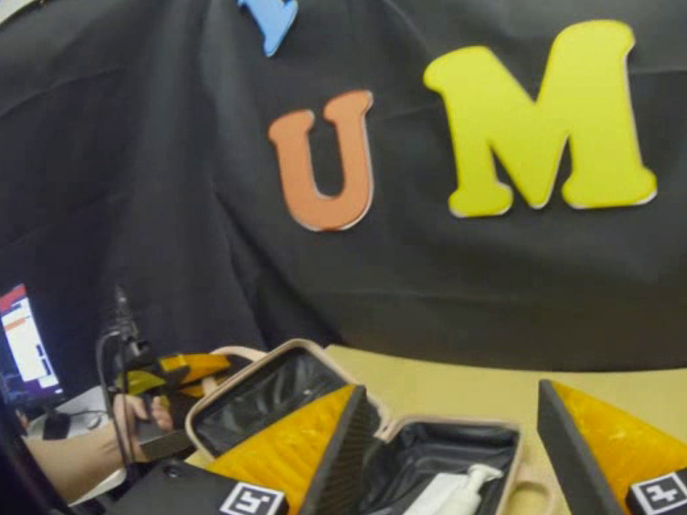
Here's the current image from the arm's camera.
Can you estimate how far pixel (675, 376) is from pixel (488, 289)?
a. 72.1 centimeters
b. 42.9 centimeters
b
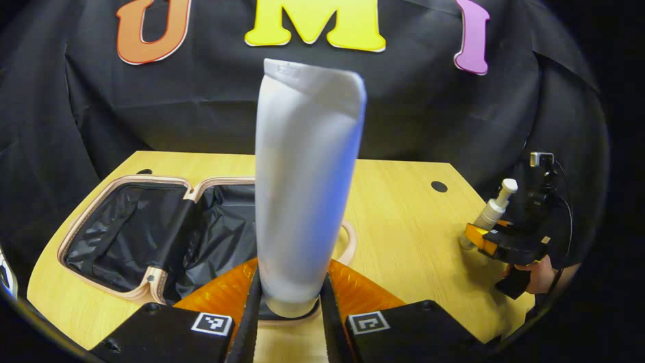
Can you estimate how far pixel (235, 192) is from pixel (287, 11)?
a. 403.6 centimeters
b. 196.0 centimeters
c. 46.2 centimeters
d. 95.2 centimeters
c
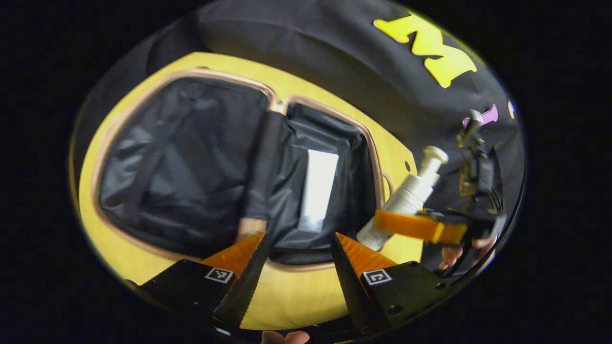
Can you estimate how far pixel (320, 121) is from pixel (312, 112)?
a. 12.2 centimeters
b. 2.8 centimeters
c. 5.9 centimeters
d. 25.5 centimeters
b
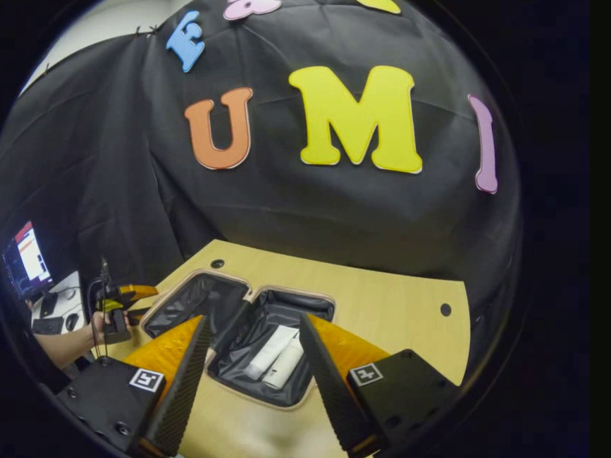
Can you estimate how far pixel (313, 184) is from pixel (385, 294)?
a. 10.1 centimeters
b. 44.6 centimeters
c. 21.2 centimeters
b
